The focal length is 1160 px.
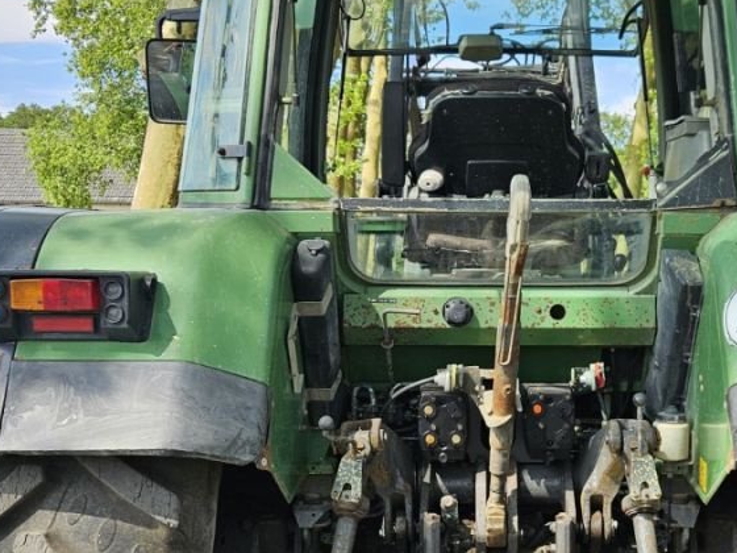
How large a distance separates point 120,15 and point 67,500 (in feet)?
107

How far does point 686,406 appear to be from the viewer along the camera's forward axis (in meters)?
2.72

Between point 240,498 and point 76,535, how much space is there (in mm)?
561

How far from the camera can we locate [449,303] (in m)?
2.99

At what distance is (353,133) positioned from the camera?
260 inches

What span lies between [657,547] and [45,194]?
43.9m

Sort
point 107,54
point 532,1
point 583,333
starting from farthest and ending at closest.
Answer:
1. point 107,54
2. point 532,1
3. point 583,333

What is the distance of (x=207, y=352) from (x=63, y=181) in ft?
122

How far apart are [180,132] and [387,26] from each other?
13.5 ft

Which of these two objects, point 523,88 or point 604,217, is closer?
point 604,217

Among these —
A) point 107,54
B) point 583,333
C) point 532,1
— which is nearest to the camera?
point 583,333

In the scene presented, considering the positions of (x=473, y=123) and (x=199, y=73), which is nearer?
(x=199, y=73)

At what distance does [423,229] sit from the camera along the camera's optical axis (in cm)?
316

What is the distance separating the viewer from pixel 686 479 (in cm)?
268

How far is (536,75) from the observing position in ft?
15.3

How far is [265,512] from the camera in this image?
9.14 feet

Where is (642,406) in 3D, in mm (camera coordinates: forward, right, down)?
(2872, 692, 326)

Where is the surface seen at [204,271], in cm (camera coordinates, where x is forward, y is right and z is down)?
(246, -33, -1)

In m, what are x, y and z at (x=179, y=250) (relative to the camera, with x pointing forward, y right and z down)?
(2.48, -0.38, -0.05)

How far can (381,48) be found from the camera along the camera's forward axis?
15.0 ft

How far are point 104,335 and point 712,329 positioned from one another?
1.28 meters

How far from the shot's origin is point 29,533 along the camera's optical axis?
233 cm

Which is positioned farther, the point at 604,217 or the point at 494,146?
the point at 494,146
